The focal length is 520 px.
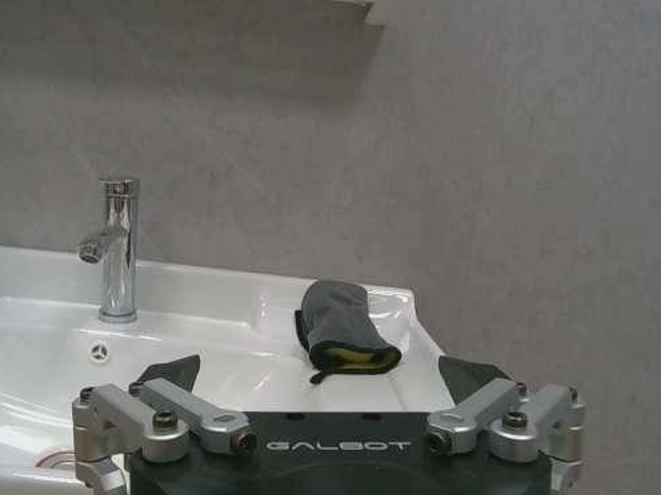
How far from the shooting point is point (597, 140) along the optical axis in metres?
0.744

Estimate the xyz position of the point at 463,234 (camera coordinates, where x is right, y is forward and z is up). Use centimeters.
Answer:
(18.8, 75.5, 1.8)

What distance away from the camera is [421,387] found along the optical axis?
0.531m

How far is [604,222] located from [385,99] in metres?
0.361

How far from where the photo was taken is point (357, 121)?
2.350 ft

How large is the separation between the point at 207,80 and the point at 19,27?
260 millimetres

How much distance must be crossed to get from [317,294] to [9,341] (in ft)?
1.250

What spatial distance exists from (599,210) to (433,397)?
43.0cm

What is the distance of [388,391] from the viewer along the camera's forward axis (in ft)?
1.812

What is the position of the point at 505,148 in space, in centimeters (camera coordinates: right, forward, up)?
(24.2, 73.8, 13.8)

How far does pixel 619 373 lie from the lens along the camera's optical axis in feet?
2.634

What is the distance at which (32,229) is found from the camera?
700 millimetres

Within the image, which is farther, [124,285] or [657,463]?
[657,463]

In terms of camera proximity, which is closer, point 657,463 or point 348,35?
point 348,35

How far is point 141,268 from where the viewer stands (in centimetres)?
70.0

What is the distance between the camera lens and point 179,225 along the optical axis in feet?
2.351

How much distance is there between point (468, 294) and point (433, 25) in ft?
1.242

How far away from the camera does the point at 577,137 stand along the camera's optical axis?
742 mm

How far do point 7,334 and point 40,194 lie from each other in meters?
0.205

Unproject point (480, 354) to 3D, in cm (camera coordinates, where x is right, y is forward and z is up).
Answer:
(22.1, 78.7, -16.0)
